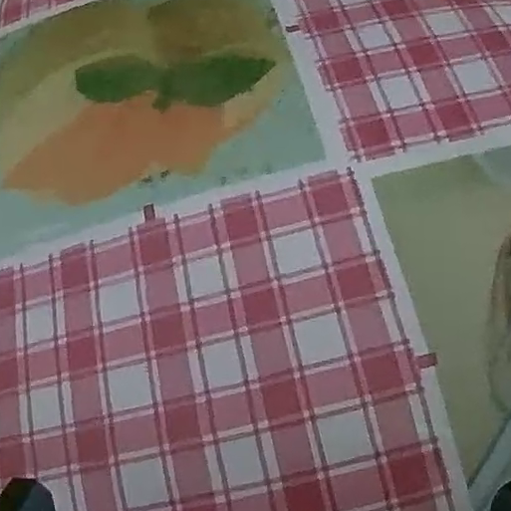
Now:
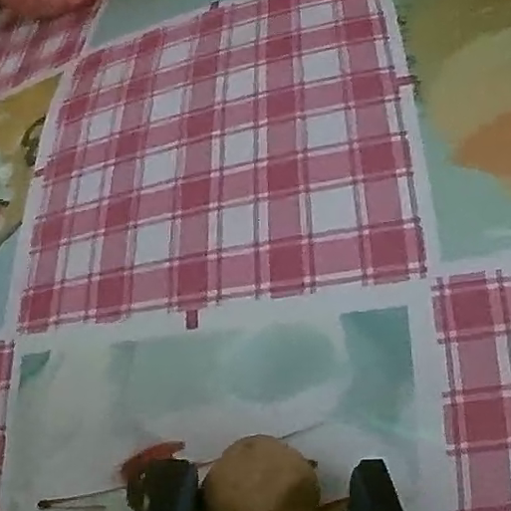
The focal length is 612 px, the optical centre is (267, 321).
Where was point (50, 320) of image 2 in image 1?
out of view
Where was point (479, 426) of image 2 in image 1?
[2, 380]
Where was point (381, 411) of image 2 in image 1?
out of view
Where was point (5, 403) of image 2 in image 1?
out of view
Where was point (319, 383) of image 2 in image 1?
out of view
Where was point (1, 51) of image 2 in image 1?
out of view
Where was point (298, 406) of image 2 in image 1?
out of view
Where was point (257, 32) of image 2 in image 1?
out of view
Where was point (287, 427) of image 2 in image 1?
out of view
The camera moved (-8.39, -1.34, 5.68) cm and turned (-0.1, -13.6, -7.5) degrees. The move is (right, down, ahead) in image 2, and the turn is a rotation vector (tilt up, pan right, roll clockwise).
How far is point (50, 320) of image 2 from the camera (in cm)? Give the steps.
Match in image 1: out of view, so can't triangulate
Depth ≈ 17.5 cm
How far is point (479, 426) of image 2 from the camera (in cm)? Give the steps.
Match in image 1: (2, 380)
Lens distortion: too large to triangulate
Depth ≈ 12.5 cm
